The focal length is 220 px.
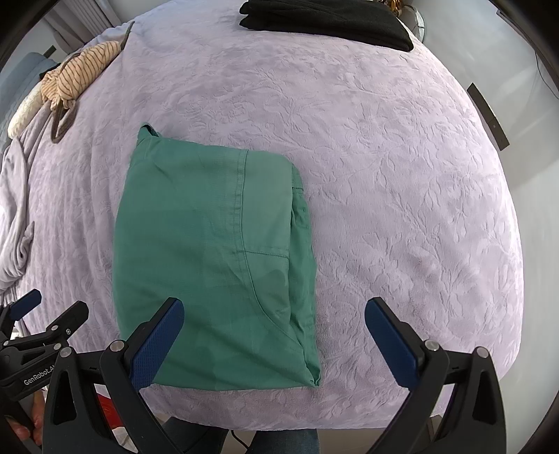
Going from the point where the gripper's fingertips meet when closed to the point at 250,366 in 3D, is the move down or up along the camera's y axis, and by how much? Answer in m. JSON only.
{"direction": "down", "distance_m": 0.087}

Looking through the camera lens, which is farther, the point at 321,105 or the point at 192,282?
the point at 321,105

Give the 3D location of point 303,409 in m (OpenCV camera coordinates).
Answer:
(0.035, 0.198, 0.188)

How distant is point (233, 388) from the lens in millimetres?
180

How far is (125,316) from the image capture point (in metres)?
0.186

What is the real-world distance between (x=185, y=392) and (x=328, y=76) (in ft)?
1.629

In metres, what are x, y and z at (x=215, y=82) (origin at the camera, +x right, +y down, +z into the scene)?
(-0.097, -0.263, 0.284)

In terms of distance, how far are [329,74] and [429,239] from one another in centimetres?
28.6

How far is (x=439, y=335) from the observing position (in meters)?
0.177

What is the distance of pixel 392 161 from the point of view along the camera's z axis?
0.227 meters

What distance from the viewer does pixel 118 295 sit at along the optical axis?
0.190 metres

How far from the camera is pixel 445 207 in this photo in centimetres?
20.2

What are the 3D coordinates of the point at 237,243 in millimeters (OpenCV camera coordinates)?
(-32, 5, 195)

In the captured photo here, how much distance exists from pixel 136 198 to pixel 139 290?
102 millimetres

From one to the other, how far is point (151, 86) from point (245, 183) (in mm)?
363

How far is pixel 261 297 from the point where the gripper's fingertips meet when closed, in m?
0.058

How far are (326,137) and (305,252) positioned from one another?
0.506 ft

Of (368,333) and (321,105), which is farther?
(321,105)

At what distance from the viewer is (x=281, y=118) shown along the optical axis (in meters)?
0.260

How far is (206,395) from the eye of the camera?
20.0 cm

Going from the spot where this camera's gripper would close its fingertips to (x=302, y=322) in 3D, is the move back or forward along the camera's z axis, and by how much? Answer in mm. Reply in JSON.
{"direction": "forward", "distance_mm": 62}

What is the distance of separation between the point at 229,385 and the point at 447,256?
28.2 centimetres

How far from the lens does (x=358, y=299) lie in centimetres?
20.6

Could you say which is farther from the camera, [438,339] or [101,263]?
[101,263]

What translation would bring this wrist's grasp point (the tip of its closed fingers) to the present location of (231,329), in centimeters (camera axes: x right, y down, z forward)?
(-3.8, 4.7, 5.2)
